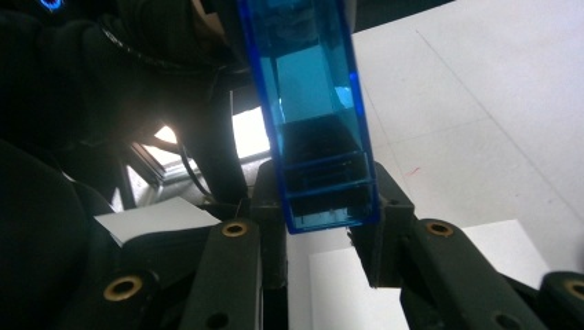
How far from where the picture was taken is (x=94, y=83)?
0.285 meters

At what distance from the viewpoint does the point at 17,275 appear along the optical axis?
7.70 inches

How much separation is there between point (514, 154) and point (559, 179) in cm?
3.3

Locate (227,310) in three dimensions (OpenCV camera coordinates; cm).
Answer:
(-1.0, 2.4, 5.0)

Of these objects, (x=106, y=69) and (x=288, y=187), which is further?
(x=106, y=69)

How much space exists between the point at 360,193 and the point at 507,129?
0.791 feet

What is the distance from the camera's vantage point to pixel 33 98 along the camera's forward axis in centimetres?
26.7

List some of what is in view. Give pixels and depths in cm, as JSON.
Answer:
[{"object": "stamp", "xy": [313, 116], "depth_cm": 8.0}]

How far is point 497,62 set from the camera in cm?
30.8

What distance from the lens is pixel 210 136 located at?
0.405 metres

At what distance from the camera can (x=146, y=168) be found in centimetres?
137.3

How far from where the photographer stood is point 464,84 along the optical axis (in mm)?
302

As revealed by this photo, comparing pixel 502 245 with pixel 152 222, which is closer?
pixel 502 245

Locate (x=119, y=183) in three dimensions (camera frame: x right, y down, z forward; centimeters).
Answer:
(-71.2, 7.5, 123.5)

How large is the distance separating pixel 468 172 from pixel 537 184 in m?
0.043

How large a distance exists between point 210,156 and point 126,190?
1.021 m

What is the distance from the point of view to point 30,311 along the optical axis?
0.197 meters

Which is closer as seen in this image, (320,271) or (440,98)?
(320,271)
